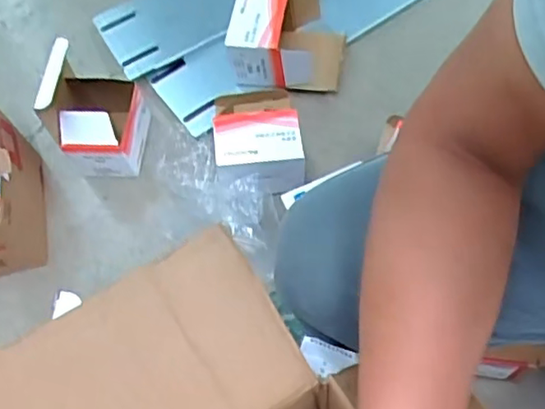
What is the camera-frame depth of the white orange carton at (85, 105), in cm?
79.0
